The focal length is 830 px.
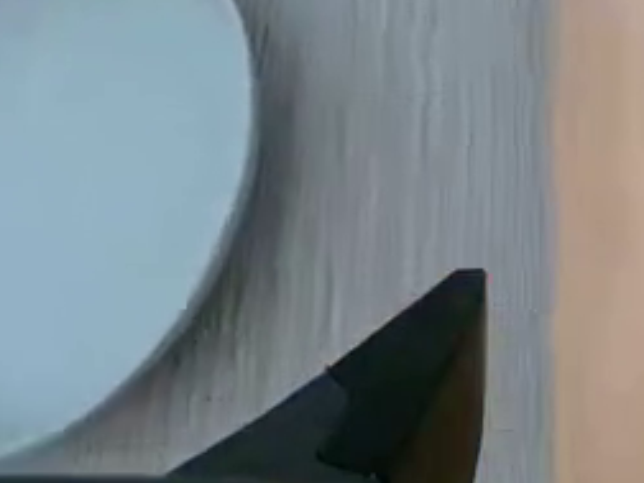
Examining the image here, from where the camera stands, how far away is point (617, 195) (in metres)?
0.229

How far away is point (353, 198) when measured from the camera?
269 mm

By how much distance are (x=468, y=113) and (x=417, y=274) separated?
0.053 m

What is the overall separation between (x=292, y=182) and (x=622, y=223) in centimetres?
11.0

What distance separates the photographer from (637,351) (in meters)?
0.217

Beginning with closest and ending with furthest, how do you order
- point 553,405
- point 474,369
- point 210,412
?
1. point 474,369
2. point 553,405
3. point 210,412

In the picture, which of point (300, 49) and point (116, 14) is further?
point (116, 14)

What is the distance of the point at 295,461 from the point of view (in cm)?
6.2

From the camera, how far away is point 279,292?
0.274 m

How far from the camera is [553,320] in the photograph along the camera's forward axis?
230mm

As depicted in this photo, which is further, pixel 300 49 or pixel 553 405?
pixel 300 49

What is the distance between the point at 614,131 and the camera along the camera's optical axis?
0.233 meters

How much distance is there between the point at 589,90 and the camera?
9.43 inches

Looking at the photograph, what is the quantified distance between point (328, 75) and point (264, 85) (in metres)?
0.025

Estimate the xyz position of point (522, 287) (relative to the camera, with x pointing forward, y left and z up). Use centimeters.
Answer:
(23.7, -5.8, -1.4)

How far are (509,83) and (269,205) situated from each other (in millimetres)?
89

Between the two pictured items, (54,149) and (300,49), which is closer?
(300,49)

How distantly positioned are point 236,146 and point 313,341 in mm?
69

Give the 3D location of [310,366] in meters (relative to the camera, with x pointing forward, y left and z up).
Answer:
(0.263, 0.002, -0.037)

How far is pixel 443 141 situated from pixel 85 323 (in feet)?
0.431

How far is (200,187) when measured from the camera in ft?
0.944

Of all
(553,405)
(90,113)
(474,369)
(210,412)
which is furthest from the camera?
(90,113)

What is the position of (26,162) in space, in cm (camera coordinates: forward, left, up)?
(32.9, 10.3, 3.0)
